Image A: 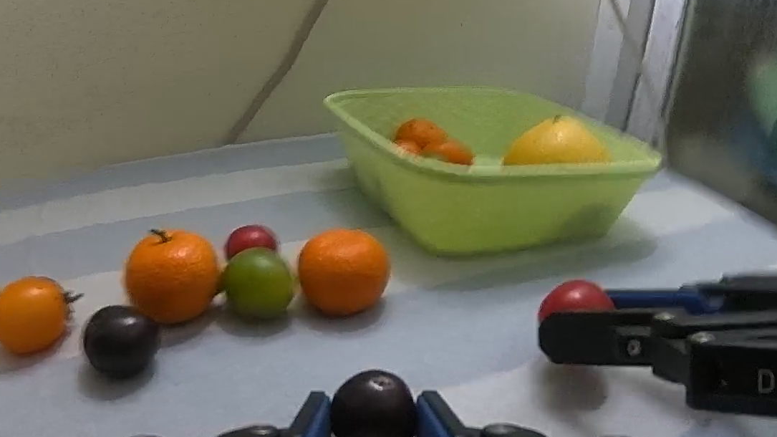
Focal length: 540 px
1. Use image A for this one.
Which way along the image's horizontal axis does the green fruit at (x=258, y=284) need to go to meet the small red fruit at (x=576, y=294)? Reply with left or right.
right
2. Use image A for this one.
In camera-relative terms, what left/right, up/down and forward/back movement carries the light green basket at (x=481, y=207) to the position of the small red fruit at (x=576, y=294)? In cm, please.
right 2.5 centimeters, then down 4.0 centimeters, then back 6.0 centimeters
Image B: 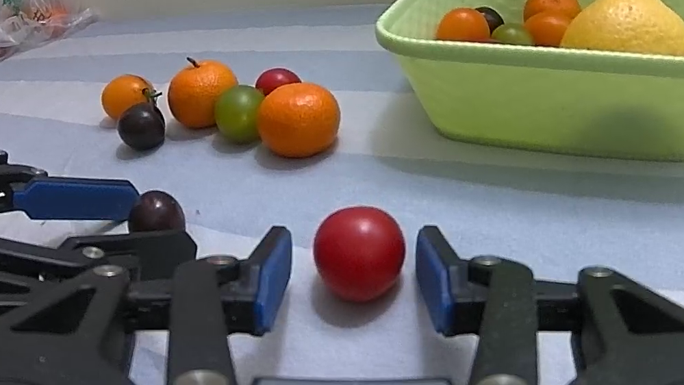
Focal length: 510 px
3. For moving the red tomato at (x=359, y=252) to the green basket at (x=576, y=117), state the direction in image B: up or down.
up
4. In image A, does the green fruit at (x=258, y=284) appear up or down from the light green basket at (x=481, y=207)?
down
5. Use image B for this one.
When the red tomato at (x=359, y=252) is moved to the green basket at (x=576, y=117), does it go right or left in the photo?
right
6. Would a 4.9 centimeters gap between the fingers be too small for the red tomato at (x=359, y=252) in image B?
no
